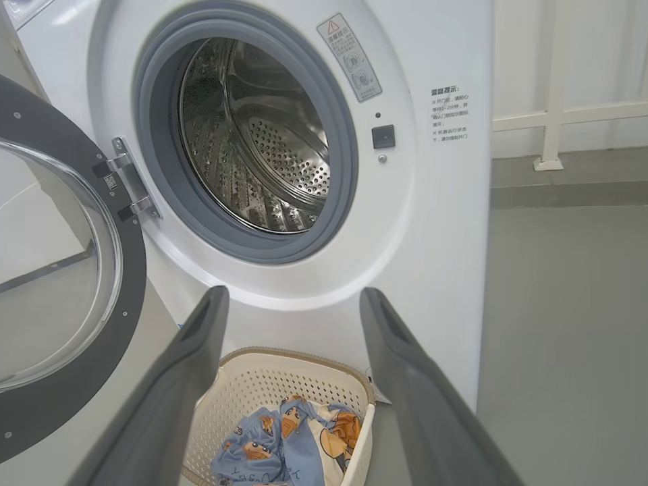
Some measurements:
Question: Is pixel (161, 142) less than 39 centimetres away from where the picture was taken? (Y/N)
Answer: N

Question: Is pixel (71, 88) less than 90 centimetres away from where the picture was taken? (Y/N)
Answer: Y

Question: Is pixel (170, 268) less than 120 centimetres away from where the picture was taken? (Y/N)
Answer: Y

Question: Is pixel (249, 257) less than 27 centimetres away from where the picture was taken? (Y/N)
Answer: N

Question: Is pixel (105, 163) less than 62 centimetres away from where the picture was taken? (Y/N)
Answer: Y

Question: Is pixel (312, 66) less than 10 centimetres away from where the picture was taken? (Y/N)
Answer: N

